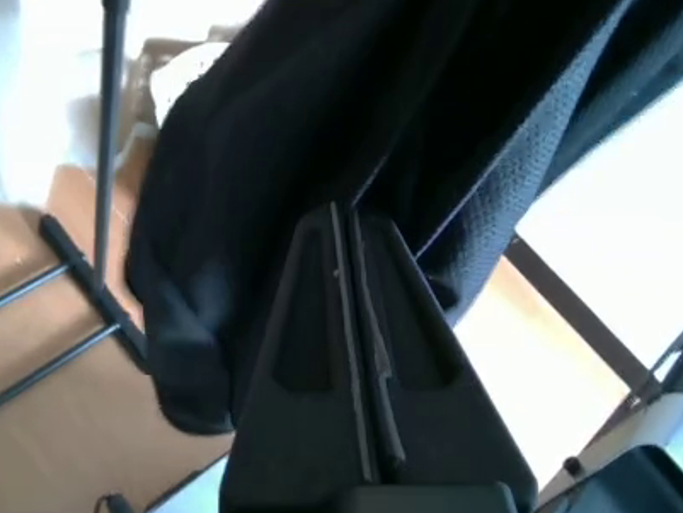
camera range to pixel (188, 14): 105 centimetres
camera range to pixel (118, 314): 108 centimetres
camera range to pixel (629, 258): 138 centimetres
camera range to pixel (101, 450): 97 centimetres
camera range to pixel (200, 447): 104 centimetres
camera range to pixel (21, 232): 110 centimetres
